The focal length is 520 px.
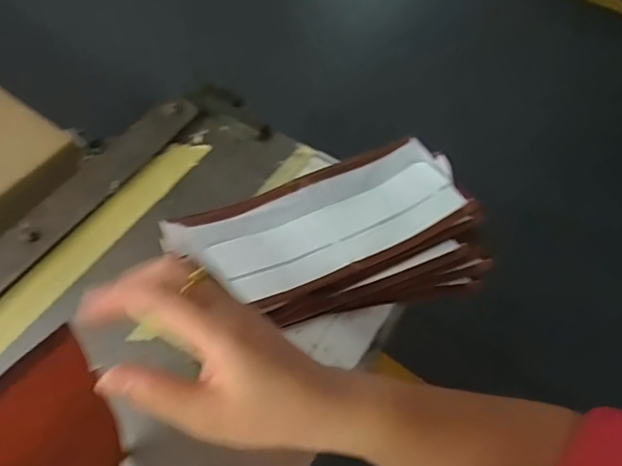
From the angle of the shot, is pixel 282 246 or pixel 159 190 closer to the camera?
pixel 282 246

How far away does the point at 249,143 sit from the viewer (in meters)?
0.519

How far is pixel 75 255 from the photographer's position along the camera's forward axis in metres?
0.454

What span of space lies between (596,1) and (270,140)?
149.7cm

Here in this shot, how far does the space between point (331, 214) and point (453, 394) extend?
0.582 feet

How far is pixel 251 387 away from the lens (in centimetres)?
25.0

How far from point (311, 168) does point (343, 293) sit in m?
0.148

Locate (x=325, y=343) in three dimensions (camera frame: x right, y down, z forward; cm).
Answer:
(1.1, 8.6, 40.3)

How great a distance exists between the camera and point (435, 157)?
450mm

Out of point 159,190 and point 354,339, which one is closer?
point 354,339

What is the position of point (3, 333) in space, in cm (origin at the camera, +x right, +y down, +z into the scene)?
(-24.7, 8.1, 42.1)

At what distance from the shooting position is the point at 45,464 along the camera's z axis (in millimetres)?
282

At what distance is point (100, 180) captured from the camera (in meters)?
0.477

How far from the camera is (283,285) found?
40.3cm

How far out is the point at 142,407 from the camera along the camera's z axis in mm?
247

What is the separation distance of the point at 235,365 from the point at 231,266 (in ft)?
0.527

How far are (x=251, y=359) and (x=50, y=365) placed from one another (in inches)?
5.01

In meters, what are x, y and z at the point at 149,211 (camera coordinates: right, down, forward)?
(-0.148, -0.020, 0.476)

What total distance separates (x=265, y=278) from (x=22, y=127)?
1.902 feet

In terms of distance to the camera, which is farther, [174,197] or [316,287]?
[174,197]

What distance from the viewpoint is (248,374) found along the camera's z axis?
0.820ft

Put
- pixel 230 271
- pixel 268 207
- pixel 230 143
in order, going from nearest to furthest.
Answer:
pixel 230 271 → pixel 268 207 → pixel 230 143

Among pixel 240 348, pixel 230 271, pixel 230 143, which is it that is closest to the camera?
pixel 240 348
